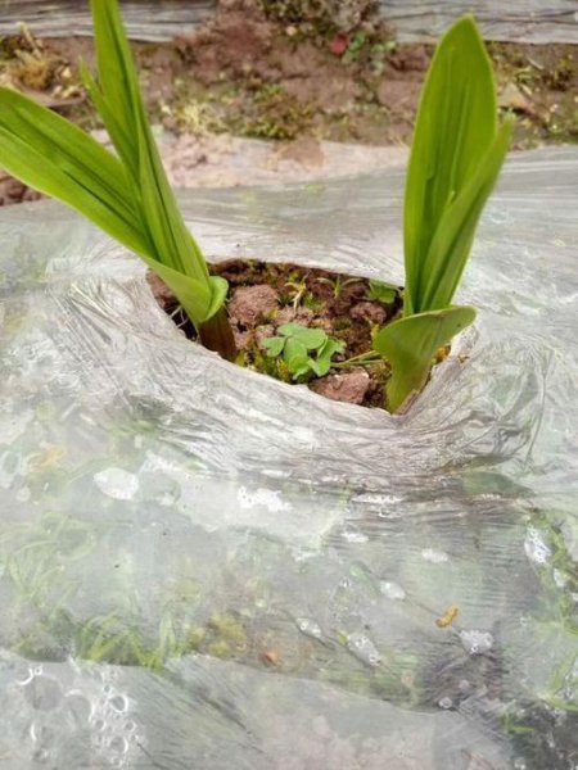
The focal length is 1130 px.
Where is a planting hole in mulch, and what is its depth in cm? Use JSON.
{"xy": [310, 311], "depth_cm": 53.0}
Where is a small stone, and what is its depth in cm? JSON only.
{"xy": [344, 386], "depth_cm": 50.3}
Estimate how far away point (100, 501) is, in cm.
45.7
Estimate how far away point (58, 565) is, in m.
0.446
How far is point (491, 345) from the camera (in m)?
0.492
